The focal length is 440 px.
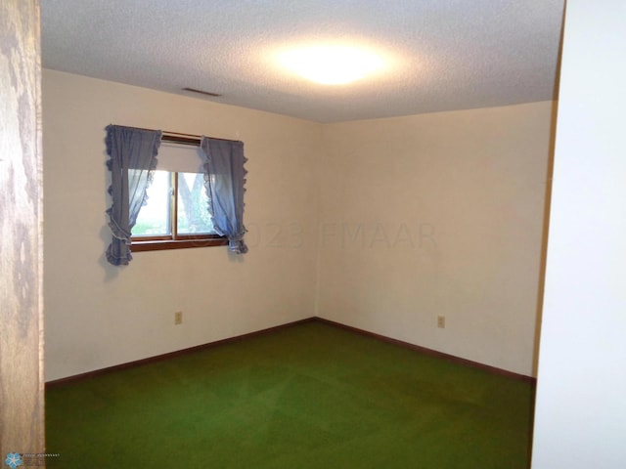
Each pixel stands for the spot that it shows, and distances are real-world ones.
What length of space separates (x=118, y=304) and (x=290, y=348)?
172cm

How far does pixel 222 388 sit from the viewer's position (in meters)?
3.54

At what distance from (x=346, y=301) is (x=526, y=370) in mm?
2034

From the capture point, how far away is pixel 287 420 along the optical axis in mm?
3068

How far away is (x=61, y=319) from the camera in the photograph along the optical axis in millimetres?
3422

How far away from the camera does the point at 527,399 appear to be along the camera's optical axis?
3494mm

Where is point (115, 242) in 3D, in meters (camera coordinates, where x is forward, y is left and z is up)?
(3.60, 1.61, -0.07)

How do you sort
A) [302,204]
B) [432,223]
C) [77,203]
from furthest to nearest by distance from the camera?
[302,204]
[432,223]
[77,203]

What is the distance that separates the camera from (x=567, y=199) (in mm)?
1511

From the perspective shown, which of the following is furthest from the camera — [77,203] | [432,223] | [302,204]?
[302,204]

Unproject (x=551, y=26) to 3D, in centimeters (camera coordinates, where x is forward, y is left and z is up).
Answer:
(211, -114, 100)

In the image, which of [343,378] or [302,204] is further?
[302,204]

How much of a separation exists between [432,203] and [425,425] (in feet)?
7.06

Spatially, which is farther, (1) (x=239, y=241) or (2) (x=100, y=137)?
(1) (x=239, y=241)

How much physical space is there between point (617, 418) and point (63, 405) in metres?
3.30

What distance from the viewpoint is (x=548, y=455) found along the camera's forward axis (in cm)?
159

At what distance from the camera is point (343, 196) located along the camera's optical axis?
514 cm

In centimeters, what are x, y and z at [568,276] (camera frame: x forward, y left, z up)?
(151, -88, -14)

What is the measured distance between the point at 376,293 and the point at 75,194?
10.1 ft

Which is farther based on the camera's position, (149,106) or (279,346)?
(279,346)

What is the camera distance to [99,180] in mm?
3545

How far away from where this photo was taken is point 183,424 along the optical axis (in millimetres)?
2973

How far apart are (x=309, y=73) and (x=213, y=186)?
1.67 m
